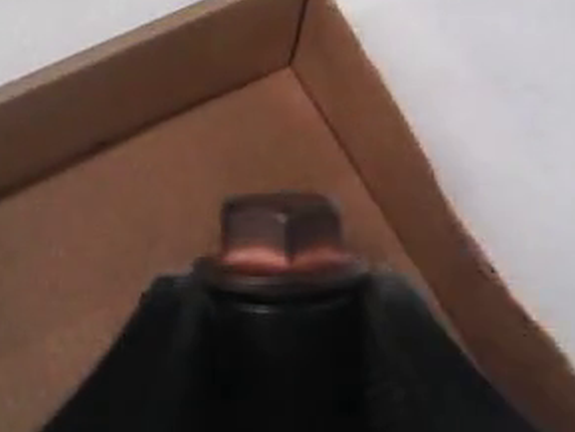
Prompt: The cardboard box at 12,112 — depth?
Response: It's 231 mm away.

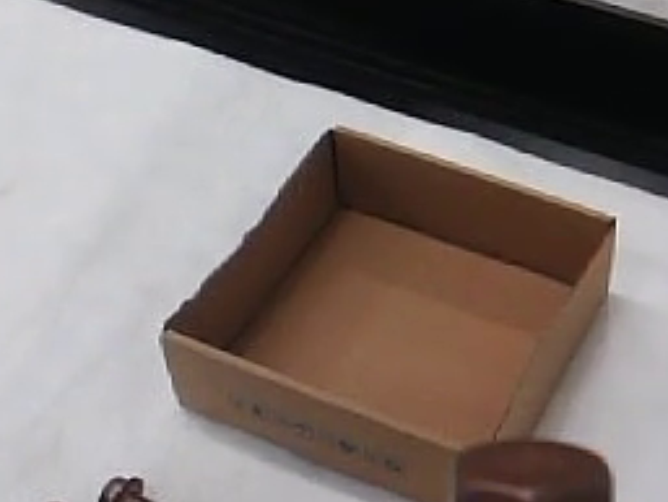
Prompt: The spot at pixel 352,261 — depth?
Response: It's 642 mm away.

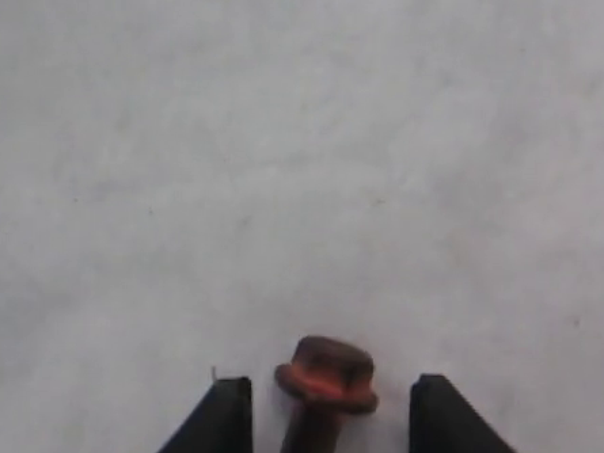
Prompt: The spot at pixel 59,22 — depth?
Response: It's 151 mm away.

